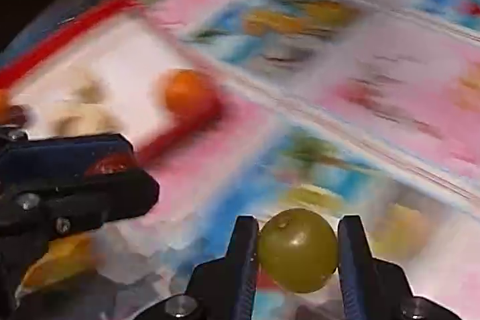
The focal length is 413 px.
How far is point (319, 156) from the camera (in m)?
0.263
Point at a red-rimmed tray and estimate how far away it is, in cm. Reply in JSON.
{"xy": [112, 60], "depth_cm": 35.9}
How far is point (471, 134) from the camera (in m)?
0.256
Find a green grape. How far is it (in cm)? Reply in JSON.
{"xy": [298, 251], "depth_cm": 10.5}
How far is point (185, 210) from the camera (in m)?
0.250
